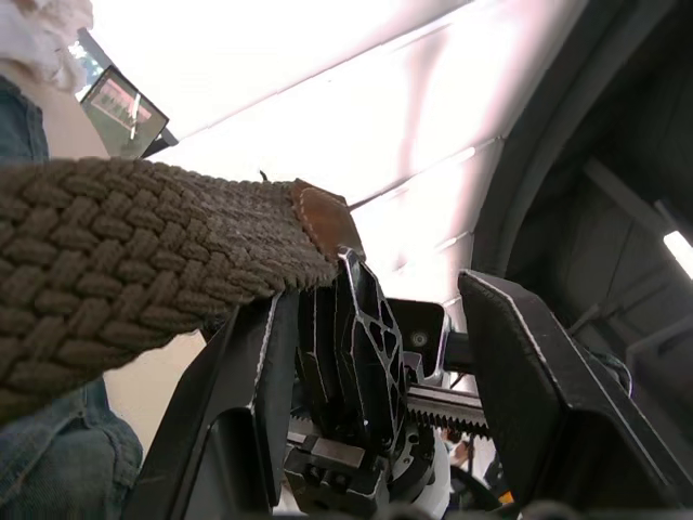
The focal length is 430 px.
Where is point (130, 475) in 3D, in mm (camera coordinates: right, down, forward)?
(-131, 130, 255)

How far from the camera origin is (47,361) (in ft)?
0.199

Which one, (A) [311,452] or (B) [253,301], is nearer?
(B) [253,301]

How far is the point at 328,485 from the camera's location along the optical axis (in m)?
0.128

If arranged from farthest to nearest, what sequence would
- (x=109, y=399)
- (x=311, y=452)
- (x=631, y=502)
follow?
(x=109, y=399), (x=311, y=452), (x=631, y=502)

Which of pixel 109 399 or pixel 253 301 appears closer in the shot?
pixel 253 301

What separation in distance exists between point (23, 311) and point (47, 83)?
0.597m

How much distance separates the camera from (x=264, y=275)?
2.82 inches

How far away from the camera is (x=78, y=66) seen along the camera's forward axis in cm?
52.3

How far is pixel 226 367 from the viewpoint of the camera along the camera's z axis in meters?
0.063

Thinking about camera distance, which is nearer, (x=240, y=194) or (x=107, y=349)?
(x=107, y=349)

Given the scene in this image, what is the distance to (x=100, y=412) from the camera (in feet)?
0.957

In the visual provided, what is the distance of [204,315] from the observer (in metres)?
0.064

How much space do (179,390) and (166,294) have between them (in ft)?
0.048

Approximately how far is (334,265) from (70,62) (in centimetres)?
58.0

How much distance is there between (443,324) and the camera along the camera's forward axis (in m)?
0.180

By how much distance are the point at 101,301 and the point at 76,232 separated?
11 millimetres

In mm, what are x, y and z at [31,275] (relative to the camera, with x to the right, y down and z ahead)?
(-45, 2, 60)

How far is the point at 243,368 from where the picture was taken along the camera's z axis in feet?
0.208

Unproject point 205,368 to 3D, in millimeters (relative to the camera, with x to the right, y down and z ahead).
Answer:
(-21, 16, 64)

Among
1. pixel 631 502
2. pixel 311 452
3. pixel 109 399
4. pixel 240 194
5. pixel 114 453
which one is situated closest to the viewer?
pixel 631 502

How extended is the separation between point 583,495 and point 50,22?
626 mm
